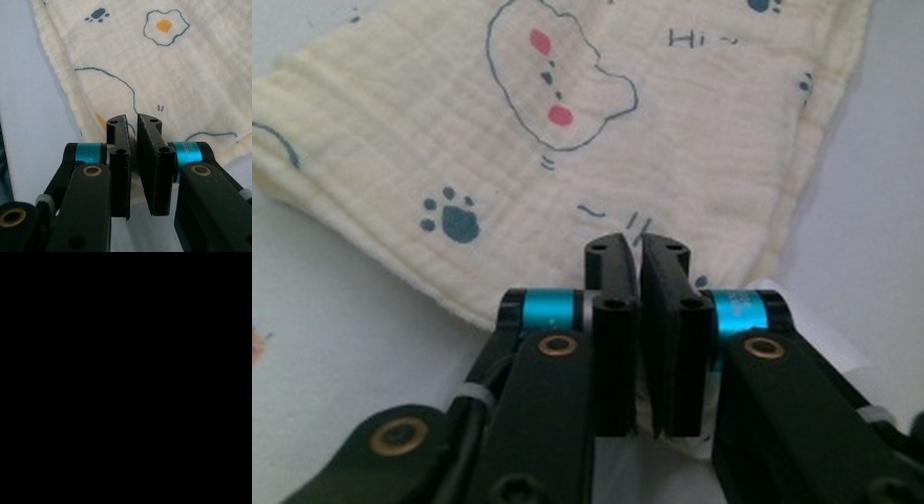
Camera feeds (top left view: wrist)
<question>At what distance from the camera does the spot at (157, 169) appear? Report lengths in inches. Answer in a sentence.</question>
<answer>The distance from the camera to the spot at (157, 169) is 2.9in.</answer>
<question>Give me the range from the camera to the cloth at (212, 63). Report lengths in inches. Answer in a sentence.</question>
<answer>The distance between the lens and the cloth at (212, 63) is 5.1in.</answer>
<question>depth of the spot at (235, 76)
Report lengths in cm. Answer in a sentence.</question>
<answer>The camera sees the spot at (235, 76) at a depth of 12.4cm.</answer>
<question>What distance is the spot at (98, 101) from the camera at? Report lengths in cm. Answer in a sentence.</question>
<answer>Relative to the camera, the spot at (98, 101) sits at a depth of 13.3cm.</answer>
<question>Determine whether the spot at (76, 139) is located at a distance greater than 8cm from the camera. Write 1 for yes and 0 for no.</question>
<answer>1</answer>
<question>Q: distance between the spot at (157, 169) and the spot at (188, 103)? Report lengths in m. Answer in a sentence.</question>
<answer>The straight-line distance between the spot at (157, 169) and the spot at (188, 103) is 0.058m.</answer>
